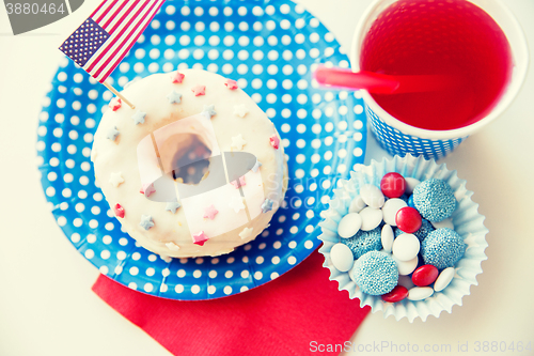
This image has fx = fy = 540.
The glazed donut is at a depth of 27.1 cm.
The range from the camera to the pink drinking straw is 20.3 cm.
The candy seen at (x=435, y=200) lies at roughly 23.6 cm from the camera.
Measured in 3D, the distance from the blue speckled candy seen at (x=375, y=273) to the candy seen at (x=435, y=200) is 4.1 cm.
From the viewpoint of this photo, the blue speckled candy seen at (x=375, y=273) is 23.3 cm away.
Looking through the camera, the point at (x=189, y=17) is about 28.4 cm away.
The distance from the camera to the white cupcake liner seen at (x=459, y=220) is 25.3 cm.
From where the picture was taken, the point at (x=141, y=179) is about 25.1 cm away.
